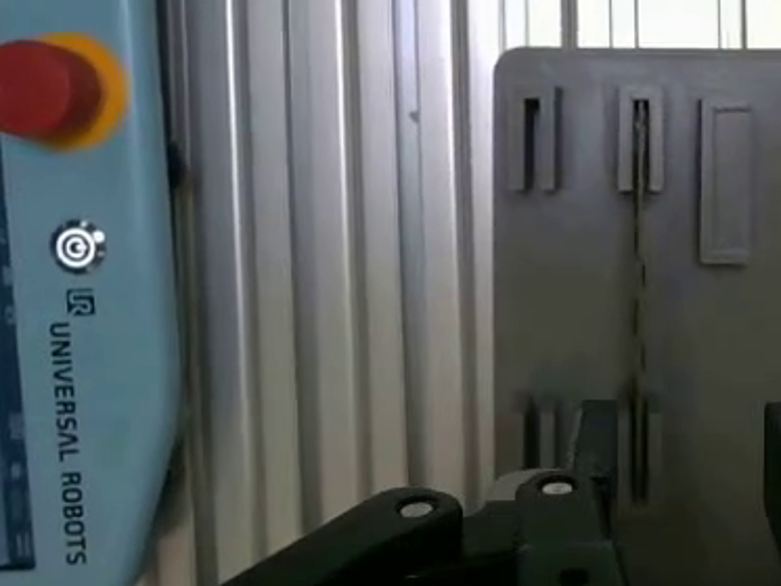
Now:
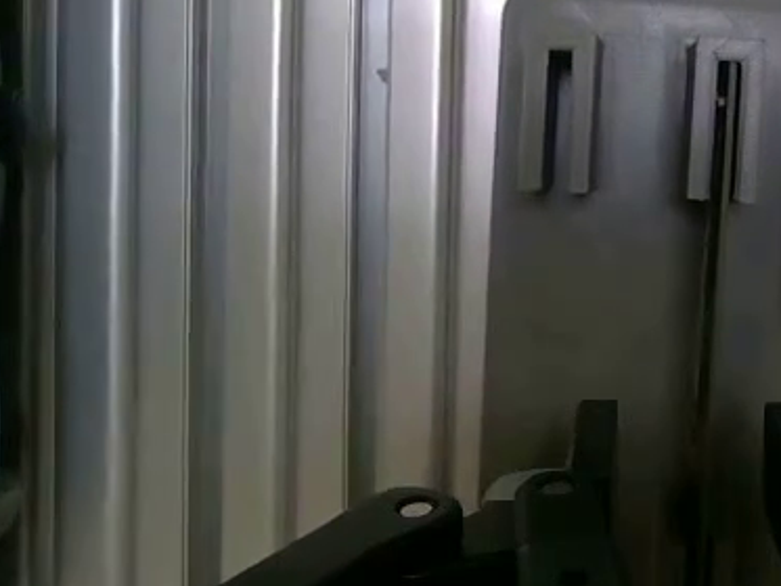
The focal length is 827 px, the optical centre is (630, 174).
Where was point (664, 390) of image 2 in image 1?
[615, 320]
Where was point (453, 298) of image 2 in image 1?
[470, 266]
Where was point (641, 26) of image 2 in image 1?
[587, 76]
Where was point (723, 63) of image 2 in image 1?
[636, 102]
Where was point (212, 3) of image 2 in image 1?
[296, 74]
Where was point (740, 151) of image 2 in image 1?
[650, 158]
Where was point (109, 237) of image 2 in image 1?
[236, 236]
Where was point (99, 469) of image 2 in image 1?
[236, 394]
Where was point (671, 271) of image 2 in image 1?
[615, 239]
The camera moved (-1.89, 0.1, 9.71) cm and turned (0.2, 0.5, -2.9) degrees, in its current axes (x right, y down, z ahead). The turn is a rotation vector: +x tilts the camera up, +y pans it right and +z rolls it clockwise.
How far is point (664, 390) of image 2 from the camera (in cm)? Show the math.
Match in image 1: (615, 320)
Lens distortion: small
Without the rotation = (615, 320) rotated by (-0.2, -0.5, 2.9) degrees = (600, 322)
Shift in y = 322 − 390 = -68 px
Pixels from centre = 322 − 174 = 148 px
Depth = (focal length × move down − pixels from centre × move ahead) / shift = (827 × 0.1 − 148 × 9.71) / (-68) = (82.7 − 1437.08) / (-68) = -1354.38 / (-68) = 19.9 cm
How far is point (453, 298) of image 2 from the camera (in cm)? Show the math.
Match in image 1: (470, 266)
Lens distortion: small
Without the rotation = (470, 266) rotated by (-0.2, -0.5, 2.9) degrees = (458, 261)
Shift in y = 261 − 298 = -37 px
Pixels from centre = 261 − 174 = 87 px
Depth = (focal length × move down − pixels from centre × move ahead) / shift = (827 × 0.1 − 87 × 9.71) / (-37) = (82.7 − 844.77) / (-37) = -762.07 / (-37) = 20.6 cm
